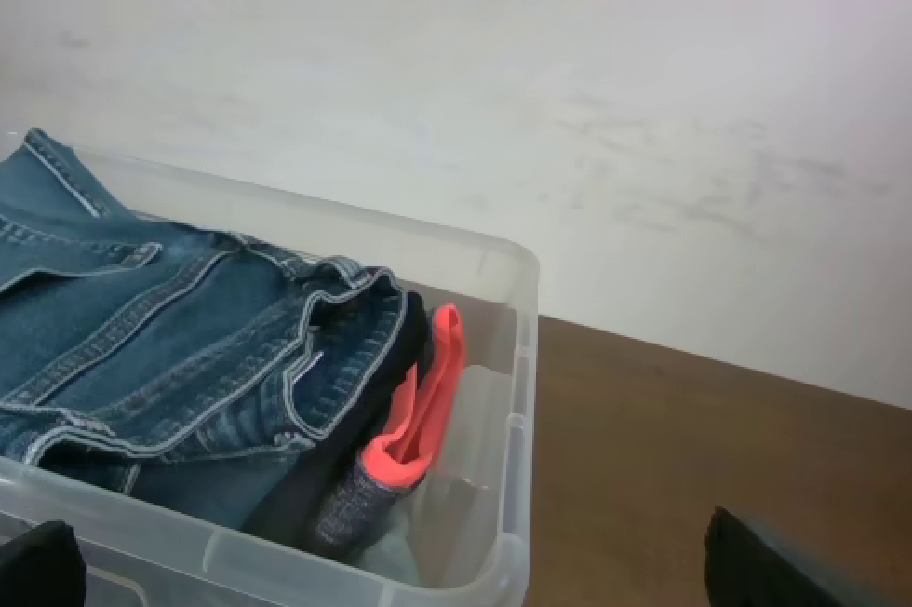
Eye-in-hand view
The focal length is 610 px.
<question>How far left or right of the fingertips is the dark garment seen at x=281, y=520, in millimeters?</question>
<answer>left by 33 millimetres</answer>
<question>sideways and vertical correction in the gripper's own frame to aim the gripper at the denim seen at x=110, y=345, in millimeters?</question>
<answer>left by 110 millimetres, down by 39 millimetres</answer>
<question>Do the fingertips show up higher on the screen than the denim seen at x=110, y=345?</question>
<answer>no</answer>
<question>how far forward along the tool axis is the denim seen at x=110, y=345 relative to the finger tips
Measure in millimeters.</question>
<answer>156 millimetres</answer>
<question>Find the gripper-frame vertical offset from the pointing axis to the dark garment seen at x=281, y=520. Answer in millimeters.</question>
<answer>down by 84 millimetres</answer>
